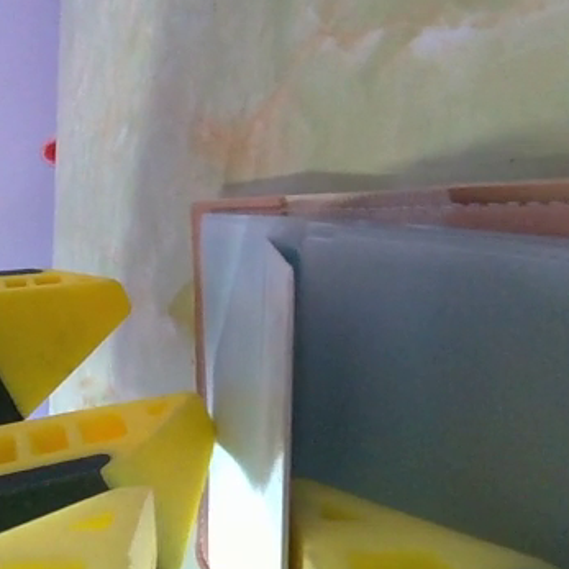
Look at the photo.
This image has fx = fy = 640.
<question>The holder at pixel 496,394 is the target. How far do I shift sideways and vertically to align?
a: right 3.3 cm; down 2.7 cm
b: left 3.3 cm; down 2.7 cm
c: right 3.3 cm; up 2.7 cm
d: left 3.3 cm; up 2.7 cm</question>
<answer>c</answer>
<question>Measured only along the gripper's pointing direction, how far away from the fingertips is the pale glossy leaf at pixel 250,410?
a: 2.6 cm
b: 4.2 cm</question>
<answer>b</answer>
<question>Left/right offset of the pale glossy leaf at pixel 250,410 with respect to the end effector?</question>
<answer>Right 0.8 cm.</answer>
